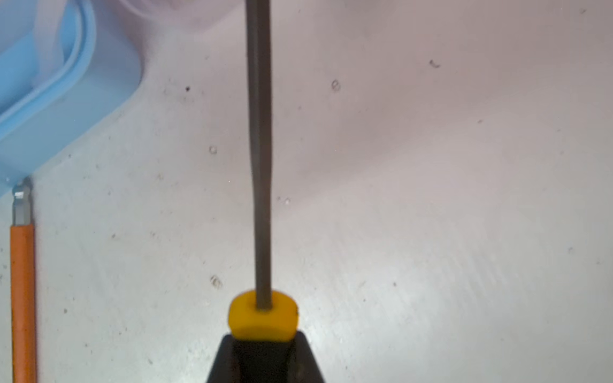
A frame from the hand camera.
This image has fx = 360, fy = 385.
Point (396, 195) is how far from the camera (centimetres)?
20.9 centimetres.
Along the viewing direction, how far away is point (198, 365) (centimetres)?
21.1 centimetres.
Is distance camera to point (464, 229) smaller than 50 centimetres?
Yes.
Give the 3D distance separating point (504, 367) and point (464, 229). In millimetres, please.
72 millimetres.
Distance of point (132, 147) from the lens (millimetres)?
197 millimetres.
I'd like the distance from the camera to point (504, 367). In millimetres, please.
221 millimetres.
